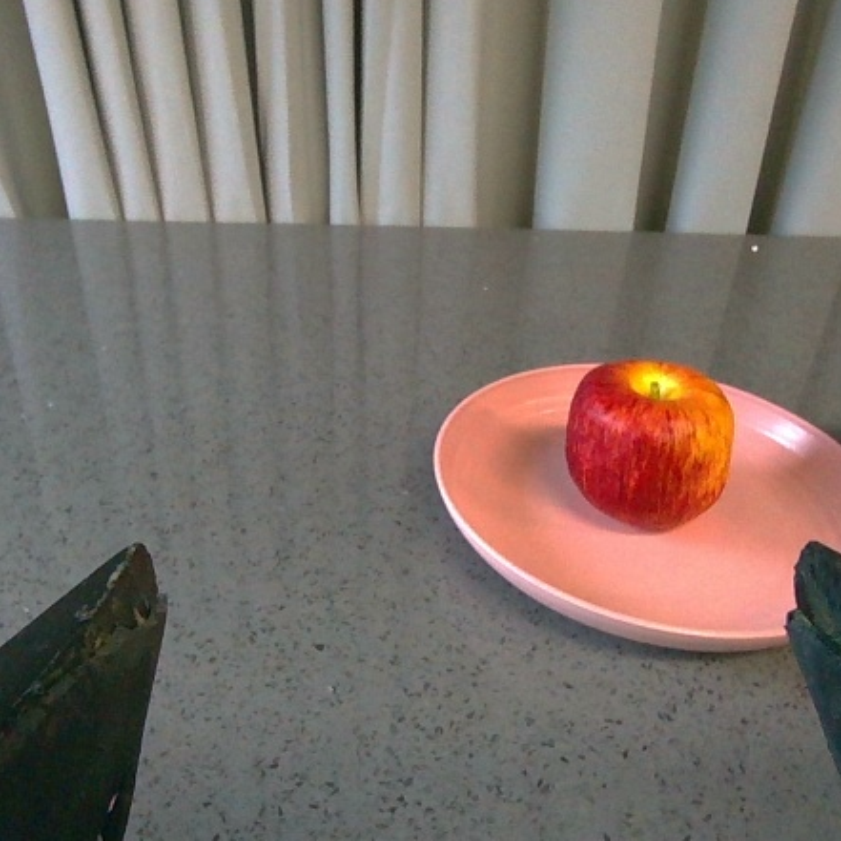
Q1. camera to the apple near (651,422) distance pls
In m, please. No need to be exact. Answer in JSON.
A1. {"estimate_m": 0.30}

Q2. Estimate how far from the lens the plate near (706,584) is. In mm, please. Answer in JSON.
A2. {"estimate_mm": 309}

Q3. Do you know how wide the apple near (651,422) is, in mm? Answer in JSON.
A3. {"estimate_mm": 66}

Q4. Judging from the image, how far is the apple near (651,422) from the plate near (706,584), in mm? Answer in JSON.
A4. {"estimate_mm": 71}

